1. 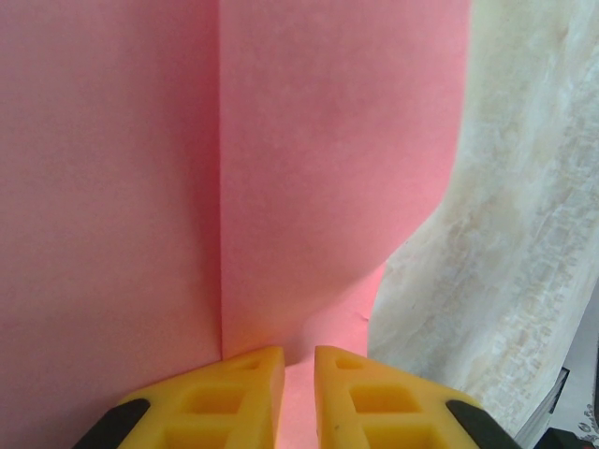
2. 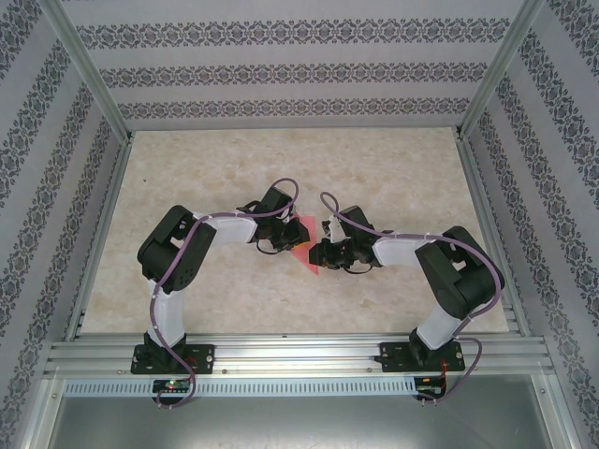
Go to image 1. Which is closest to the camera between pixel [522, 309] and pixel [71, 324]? Pixel [71, 324].
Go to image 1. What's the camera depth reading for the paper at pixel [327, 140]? 80 millimeters.
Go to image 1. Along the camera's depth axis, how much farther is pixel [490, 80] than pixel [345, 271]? 22 millimeters.
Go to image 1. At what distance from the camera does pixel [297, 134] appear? 75 millimeters.
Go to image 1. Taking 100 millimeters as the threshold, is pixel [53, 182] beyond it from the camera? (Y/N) N.
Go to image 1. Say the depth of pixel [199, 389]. 69 millimeters.
